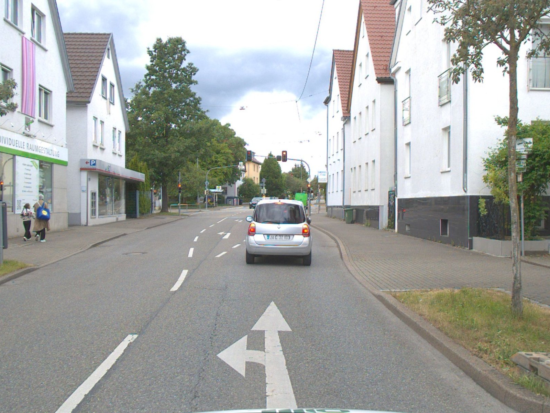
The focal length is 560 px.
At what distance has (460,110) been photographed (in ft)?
57.4

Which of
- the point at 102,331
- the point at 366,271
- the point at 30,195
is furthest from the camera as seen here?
the point at 30,195

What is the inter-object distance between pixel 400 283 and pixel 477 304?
2798 mm

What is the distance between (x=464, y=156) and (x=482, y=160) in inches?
23.8

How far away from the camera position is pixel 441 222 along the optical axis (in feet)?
63.0

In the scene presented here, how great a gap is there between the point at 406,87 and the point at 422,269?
12919 millimetres

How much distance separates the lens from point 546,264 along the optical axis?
13.0 m

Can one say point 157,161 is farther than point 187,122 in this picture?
No

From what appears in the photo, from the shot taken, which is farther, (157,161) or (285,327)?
(157,161)

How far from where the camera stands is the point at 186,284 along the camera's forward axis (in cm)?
1020

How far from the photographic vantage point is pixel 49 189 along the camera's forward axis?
25.7 meters

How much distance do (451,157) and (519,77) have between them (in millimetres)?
3117

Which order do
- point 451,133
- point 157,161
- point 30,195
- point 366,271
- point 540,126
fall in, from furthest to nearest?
point 157,161 → point 30,195 → point 451,133 → point 540,126 → point 366,271

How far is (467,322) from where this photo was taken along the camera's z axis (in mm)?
6444

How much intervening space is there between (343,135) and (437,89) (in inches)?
869

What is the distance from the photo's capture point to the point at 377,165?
1138 inches

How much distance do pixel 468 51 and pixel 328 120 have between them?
4214 cm

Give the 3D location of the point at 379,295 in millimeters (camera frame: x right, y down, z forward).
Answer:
(1748, 1421, 9285)

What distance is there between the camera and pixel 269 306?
26.9 ft

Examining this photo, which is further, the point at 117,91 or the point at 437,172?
the point at 117,91

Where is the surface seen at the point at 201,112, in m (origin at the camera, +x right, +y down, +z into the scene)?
(-8.44, -10.30, 63.44)

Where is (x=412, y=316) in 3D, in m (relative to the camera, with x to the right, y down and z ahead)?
(1.80, 1.36, 7.25)

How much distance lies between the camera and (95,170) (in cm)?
3101
